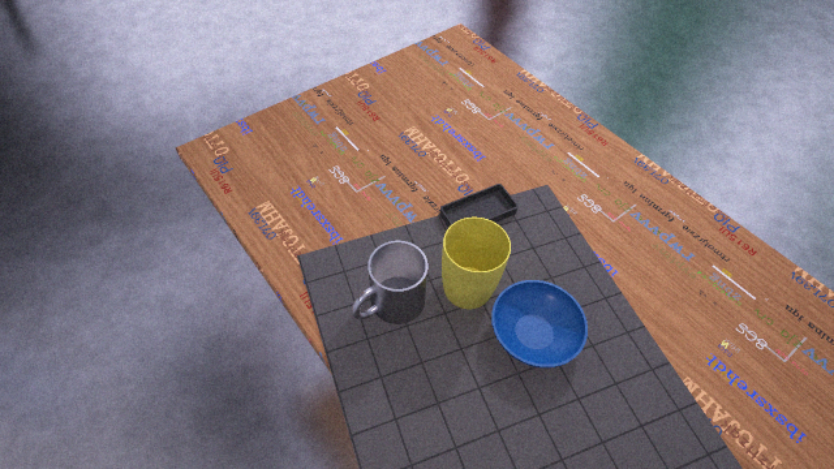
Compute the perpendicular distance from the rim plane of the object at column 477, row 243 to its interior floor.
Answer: 10.9 cm.
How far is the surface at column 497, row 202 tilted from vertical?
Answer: 89 degrees.
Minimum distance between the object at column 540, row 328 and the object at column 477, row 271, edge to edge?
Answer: 0.9 cm.
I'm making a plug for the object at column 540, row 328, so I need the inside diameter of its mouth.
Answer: 11.9 cm.
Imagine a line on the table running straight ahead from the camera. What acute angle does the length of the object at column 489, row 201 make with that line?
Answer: 60 degrees.
